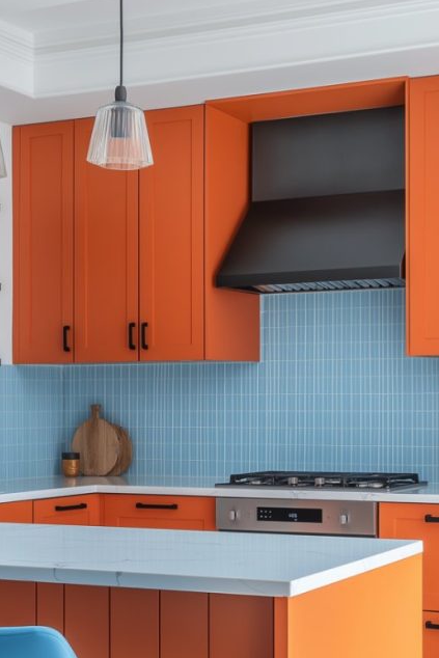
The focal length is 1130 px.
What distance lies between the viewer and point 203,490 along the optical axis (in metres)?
4.61

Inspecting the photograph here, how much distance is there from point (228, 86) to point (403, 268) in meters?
1.03

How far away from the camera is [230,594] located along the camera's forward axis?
2076 mm

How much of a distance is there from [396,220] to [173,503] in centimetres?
149

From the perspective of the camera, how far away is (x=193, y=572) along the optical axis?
79.0 inches

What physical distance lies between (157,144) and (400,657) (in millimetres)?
3077

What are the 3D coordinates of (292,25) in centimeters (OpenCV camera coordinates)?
(28, -115, 436)

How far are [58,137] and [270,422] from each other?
1.63m

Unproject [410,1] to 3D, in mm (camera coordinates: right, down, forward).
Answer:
(694, -1186, 4160)

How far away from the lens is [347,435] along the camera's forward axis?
5062mm

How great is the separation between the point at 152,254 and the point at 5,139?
3.08 feet

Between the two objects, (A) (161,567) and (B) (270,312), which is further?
(B) (270,312)

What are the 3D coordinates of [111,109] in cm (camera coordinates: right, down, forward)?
(-25, -52, 272)

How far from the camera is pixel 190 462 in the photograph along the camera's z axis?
541 cm

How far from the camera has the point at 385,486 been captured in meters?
4.36

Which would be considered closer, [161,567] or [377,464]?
[161,567]

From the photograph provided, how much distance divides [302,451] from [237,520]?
73 centimetres

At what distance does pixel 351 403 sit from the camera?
506 centimetres

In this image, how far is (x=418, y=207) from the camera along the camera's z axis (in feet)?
14.7

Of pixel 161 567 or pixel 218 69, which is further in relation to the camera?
pixel 218 69

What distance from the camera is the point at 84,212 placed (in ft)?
17.1
